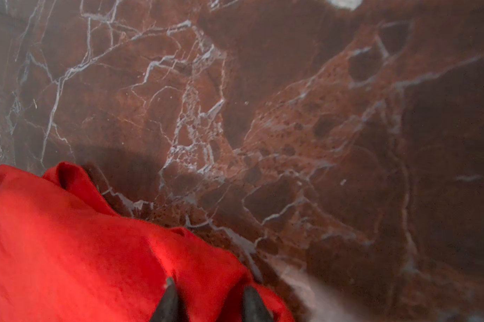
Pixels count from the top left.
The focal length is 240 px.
Question: From the wrist camera view, how far is the red cloth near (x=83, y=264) from the fingertips?
[A] 3.2 centimetres
[B] 2.2 centimetres
[C] 4.8 centimetres
[D] 7.2 centimetres
Answer: D

